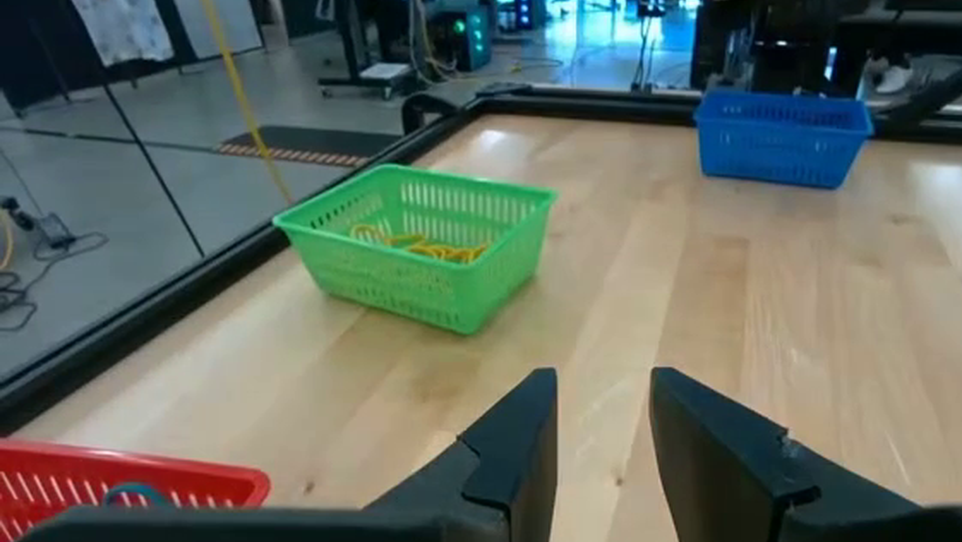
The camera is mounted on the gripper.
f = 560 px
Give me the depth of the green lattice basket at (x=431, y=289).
317 mm from the camera.
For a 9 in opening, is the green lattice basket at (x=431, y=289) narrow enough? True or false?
True.
